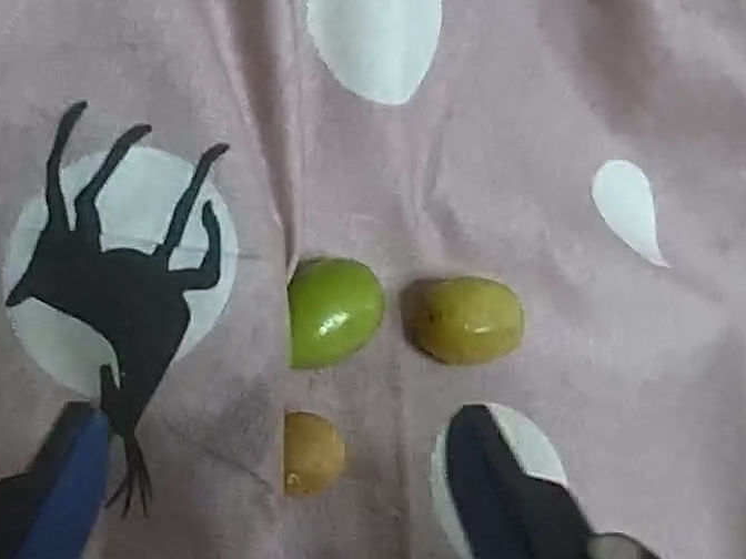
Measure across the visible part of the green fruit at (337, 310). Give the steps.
True span: about 3.5 cm
Endpoints: (335, 257), (339, 362)
Span in pixels = sqrt((339 - 335)^2 + (362 - 257)^2) = 105 px
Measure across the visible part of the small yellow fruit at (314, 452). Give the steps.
True span: about 2.5 cm
Endpoints: (314, 414), (314, 495)
Span in pixels = 495 - 414 = 81 px
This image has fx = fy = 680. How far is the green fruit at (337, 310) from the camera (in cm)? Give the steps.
Distance = focal length * true span / span in pixels = 680 * 3.5 / 105 = 22.7 cm
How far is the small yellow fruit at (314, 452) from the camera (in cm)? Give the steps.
Distance = focal length * true span / span in pixels = 680 * 2.5 / 81 = 21.0 cm
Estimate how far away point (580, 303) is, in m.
0.29
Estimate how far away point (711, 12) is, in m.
0.28
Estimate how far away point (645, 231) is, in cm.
34.7
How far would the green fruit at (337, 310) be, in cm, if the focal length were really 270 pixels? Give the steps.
Distance = focal length * true span / span in pixels = 270 * 3.5 / 105 = 9.0 cm
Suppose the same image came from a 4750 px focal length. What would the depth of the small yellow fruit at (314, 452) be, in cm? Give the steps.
Distance = focal length * true span / span in pixels = 4750 * 2.5 / 81 = 146.6 cm
